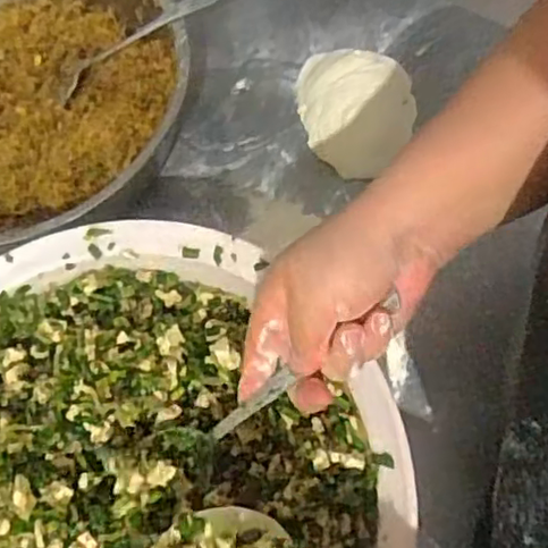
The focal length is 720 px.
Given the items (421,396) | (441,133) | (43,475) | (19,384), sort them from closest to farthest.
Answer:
(441,133), (43,475), (19,384), (421,396)

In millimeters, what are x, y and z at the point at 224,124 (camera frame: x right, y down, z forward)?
(-48, -144, 688)

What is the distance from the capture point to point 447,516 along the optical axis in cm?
53.2

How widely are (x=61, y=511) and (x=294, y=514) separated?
0.130 meters

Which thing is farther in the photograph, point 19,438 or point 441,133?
point 19,438

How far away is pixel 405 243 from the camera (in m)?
0.354

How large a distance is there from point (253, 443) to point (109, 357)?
0.108 m

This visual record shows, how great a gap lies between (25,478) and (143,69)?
40.6 cm

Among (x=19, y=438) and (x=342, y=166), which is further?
(x=342, y=166)

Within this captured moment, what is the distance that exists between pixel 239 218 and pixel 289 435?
0.819ft

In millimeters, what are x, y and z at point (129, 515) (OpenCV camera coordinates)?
(-81, 136, 414)

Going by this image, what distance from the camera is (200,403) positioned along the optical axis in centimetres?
46.7

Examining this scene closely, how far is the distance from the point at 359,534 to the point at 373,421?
0.064m

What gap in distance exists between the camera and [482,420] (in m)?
0.549

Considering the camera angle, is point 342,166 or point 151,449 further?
point 342,166

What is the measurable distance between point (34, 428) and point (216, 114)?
361 mm

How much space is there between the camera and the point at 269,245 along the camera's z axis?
63.3cm

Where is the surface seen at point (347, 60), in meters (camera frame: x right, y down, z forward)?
(0.069, -0.200, 0.666)

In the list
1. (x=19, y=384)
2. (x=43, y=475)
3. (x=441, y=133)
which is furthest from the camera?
(x=19, y=384)

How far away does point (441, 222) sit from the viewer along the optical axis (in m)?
0.358

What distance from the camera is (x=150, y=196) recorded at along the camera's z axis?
0.660m

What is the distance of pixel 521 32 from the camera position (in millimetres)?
343

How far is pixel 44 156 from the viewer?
2.067ft
